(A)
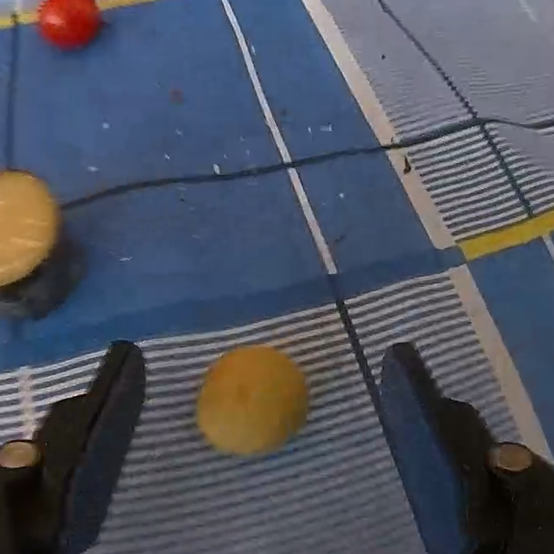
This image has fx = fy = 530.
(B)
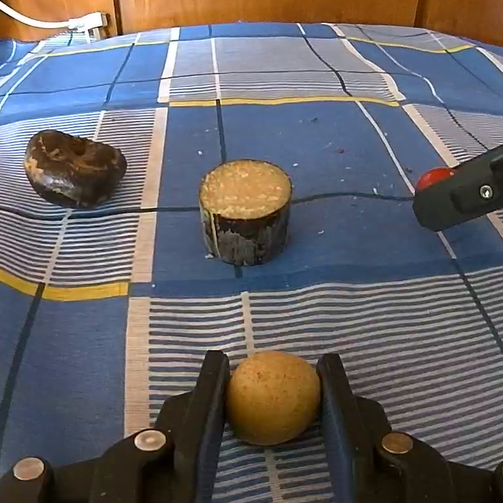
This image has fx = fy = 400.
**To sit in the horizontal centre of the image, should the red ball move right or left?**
left

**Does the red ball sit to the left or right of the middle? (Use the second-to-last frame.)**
left

